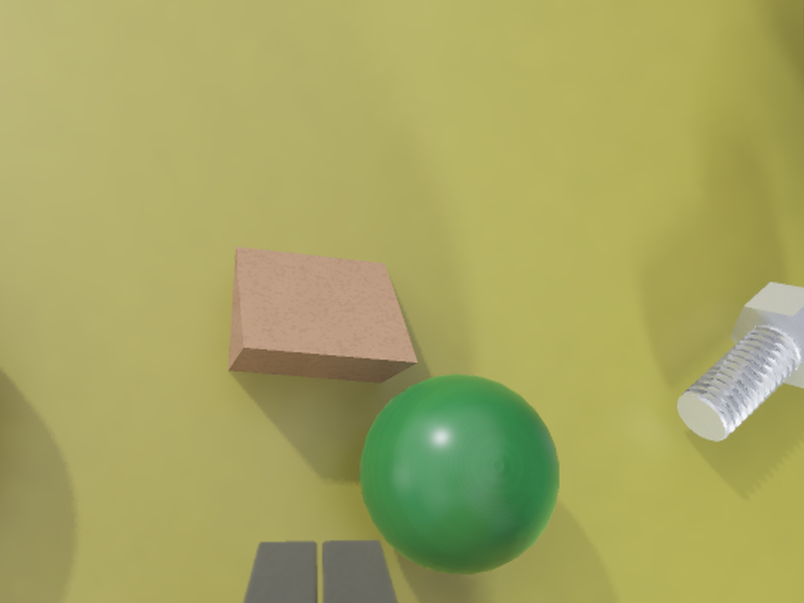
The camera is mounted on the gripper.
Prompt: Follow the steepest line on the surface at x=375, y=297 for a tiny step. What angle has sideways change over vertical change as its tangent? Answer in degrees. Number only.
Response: 48

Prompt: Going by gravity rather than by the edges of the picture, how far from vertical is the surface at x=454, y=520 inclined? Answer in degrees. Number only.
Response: 53

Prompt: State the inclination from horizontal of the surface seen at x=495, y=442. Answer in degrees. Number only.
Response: 10

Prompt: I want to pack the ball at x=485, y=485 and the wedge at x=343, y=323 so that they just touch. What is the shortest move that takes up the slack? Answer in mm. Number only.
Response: 5

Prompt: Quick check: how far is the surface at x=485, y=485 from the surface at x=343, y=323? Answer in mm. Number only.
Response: 64

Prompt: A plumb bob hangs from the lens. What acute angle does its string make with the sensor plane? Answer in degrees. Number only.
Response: 67

